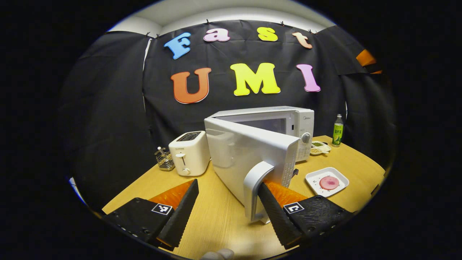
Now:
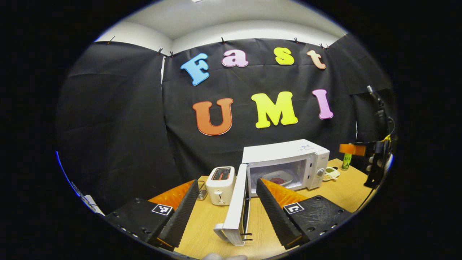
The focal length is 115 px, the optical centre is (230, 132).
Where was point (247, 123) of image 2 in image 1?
[225, 91]
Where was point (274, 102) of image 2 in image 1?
[254, 72]
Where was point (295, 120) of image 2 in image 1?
[277, 90]
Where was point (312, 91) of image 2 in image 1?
[297, 65]
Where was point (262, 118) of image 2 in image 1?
[241, 85]
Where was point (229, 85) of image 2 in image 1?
[208, 57]
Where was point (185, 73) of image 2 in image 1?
[168, 49]
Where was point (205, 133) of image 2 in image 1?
[181, 101]
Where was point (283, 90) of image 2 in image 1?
[265, 61]
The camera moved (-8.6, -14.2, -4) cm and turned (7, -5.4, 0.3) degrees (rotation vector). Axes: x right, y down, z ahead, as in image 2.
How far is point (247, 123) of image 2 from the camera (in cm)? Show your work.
Match in image 1: (225, 91)
Lens distortion: too large to triangulate
Estimated depth ≈ 78.6 cm
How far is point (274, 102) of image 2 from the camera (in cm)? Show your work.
Match in image 1: (254, 72)
Lens distortion: too large to triangulate
Estimated depth ≈ 76.3 cm
